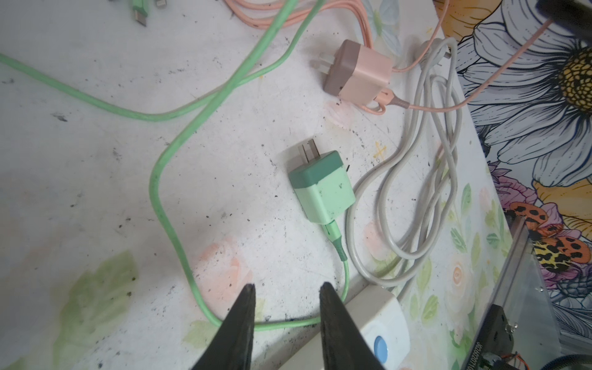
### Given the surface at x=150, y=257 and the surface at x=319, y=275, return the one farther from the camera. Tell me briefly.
My answer is the surface at x=319, y=275.

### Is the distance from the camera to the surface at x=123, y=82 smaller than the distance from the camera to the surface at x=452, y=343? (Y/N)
Y

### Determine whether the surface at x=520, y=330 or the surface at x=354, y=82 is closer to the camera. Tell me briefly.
The surface at x=354, y=82 is closer to the camera.

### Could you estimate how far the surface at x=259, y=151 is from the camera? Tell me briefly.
Approximately 0.167 m.

